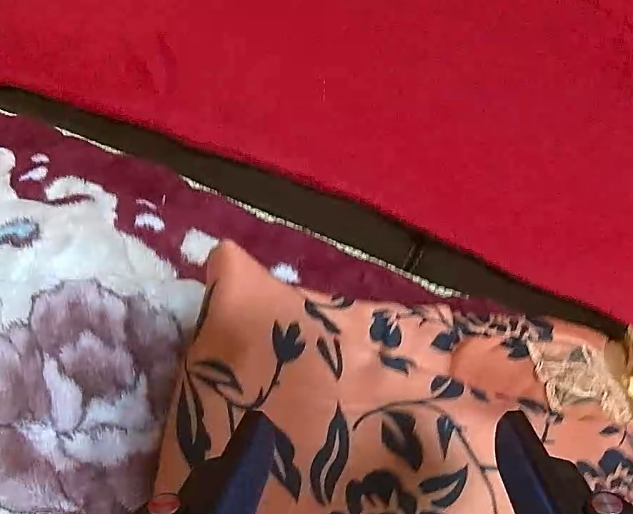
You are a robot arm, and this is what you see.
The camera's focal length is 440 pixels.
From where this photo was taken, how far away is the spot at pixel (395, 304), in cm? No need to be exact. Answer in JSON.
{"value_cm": 26}
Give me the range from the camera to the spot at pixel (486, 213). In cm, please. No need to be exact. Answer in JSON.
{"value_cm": 30}
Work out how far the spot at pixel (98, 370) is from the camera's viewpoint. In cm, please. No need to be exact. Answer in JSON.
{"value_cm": 18}
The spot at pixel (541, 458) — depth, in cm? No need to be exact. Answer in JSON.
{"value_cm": 8}
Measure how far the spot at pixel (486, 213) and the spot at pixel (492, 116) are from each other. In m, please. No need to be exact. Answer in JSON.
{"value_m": 0.07}
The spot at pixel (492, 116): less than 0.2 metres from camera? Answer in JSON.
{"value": false}
